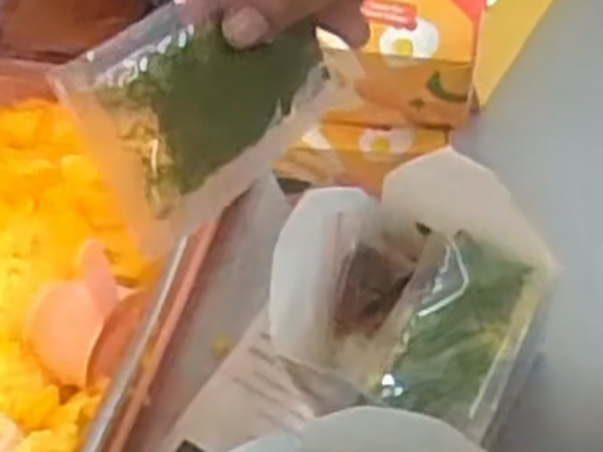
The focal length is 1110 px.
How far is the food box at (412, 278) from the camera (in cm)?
52.9
